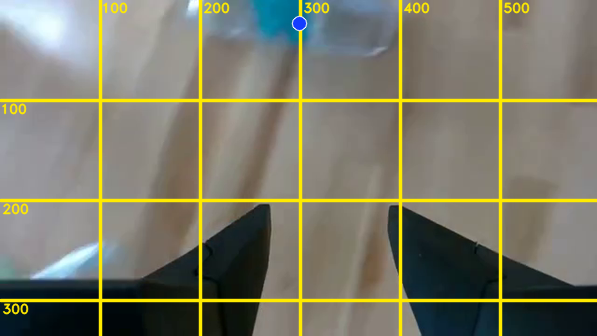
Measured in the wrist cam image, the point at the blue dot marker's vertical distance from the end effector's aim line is 0.084 m up.
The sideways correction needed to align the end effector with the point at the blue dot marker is 0.012 m left.
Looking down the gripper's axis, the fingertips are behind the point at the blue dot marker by 0.170 m.
